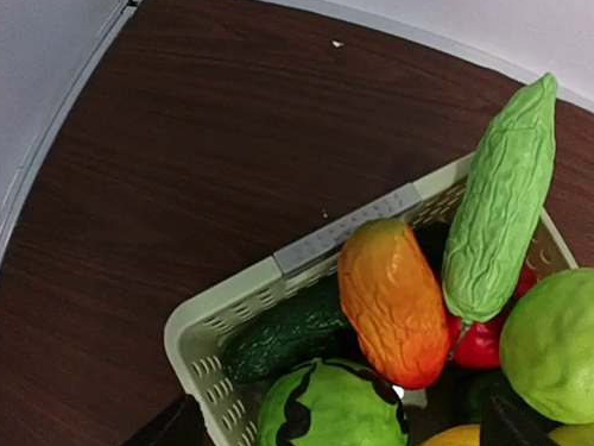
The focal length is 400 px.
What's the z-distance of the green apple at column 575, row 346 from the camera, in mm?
129mm.
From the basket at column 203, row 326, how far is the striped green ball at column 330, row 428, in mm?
77mm.
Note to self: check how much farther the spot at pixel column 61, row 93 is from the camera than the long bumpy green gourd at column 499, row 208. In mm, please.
147mm.
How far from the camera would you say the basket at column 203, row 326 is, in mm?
189mm.
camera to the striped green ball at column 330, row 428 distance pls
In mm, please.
163mm.
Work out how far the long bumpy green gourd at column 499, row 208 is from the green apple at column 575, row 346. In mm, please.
71mm.
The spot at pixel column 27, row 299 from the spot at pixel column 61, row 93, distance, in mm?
184mm.
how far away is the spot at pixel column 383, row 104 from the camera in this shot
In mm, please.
307mm.
